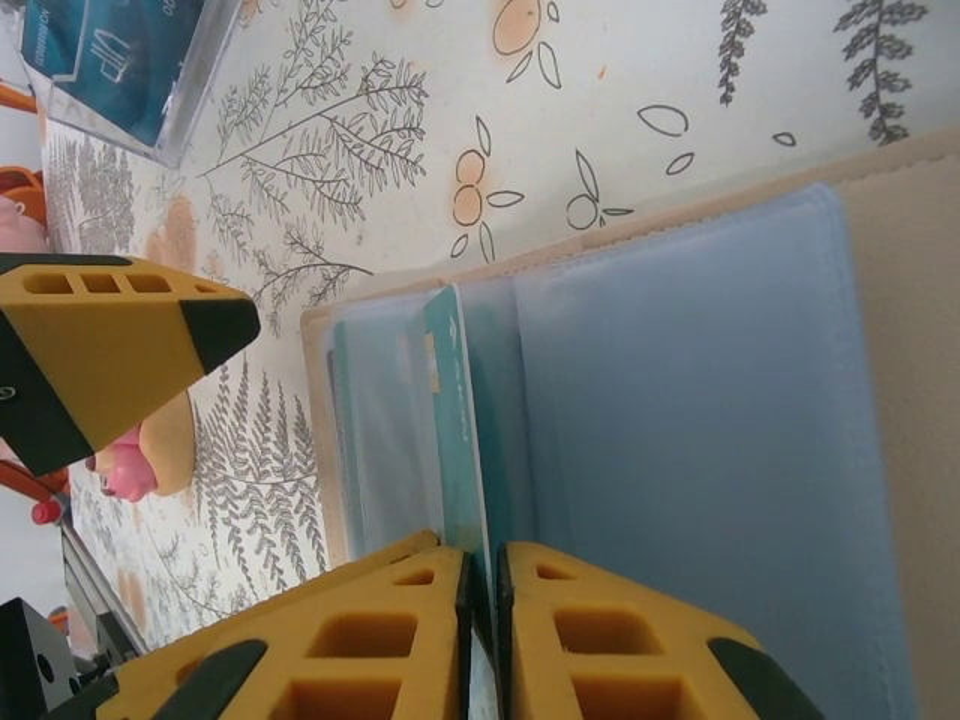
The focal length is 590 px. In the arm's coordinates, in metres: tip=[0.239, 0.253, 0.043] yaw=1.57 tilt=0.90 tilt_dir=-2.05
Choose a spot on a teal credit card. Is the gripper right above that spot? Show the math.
Teal credit card: at (453, 428)
Where the gripper would land: (574, 537)
Offset right in the picture ≈ -0.006 m
Offset up in the picture ≈ 0.023 m
Picture right, in the arm's axes = (cos(yaw), sin(yaw)) = (cos(1.57), sin(1.57)) = (0.001, 1.000)
Picture up, in the arm's axes = (-sin(yaw), cos(yaw)) = (-1.000, 0.001)
Move = offset right * picture right + offset up * picture up = -0.006 * (0.001, 1.000) + 0.023 * (-1.000, 0.001) = (-0.023, -0.006) m
New position = tip + move = (0.239, 0.253) + (-0.023, -0.006) = (0.216, 0.247) m
Length of the move = sqrt((-0.023)^2 + (-0.006)^2) = 0.024 m
Lined up (within 0.02 m)? 0.024 >= 0.02, so no
